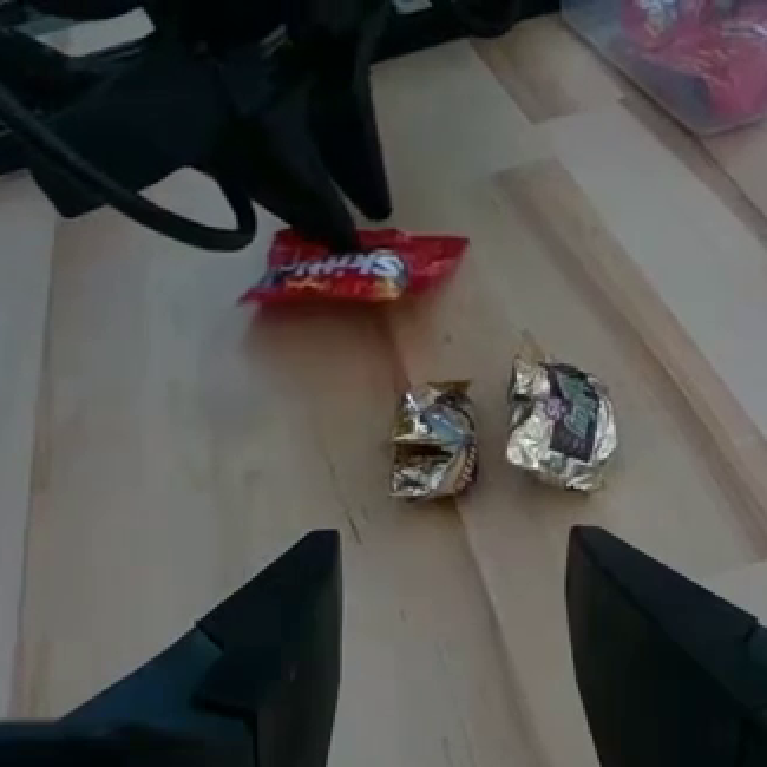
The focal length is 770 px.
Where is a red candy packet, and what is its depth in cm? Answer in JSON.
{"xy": [400, 263], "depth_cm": 28.8}
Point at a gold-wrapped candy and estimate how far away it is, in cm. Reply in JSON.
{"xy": [437, 421], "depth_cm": 22.6}
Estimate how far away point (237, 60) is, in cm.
24.0
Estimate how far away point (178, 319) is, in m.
0.31
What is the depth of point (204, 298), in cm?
31.6
